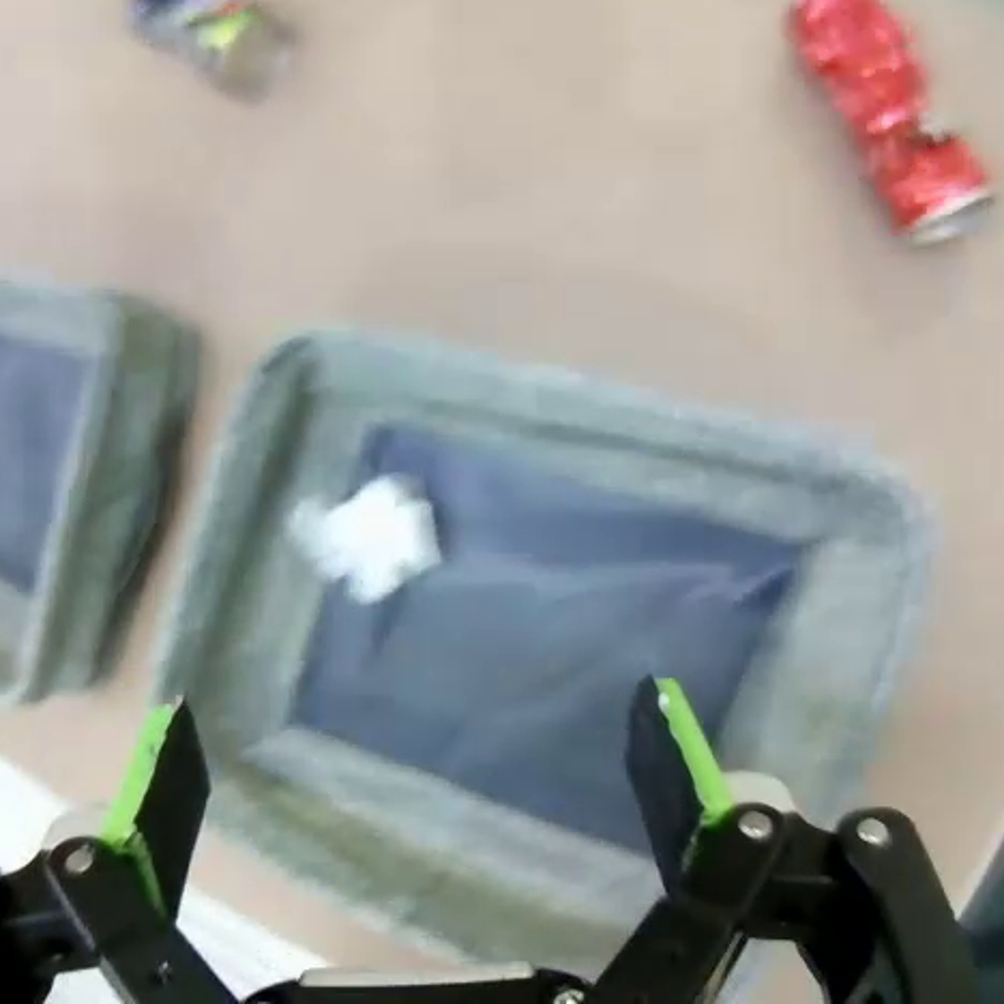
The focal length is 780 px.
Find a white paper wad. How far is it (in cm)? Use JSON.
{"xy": [372, 537], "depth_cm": 34.3}
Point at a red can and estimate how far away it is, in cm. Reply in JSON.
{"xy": [887, 106], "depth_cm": 25.3}
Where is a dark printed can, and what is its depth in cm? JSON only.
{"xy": [211, 26], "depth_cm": 36.9}
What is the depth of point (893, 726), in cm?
29.1
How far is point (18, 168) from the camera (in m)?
0.49
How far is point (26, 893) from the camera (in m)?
0.09
